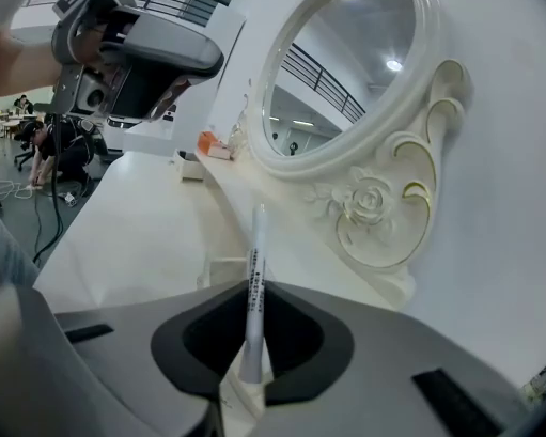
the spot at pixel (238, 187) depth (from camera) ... 0.357m.
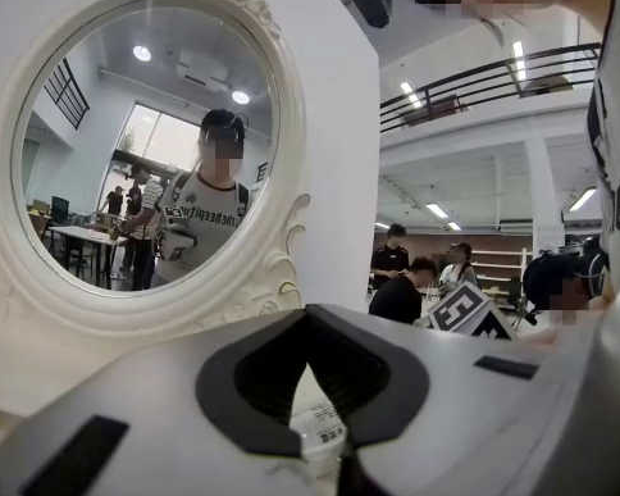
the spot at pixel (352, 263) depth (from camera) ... 0.547m.
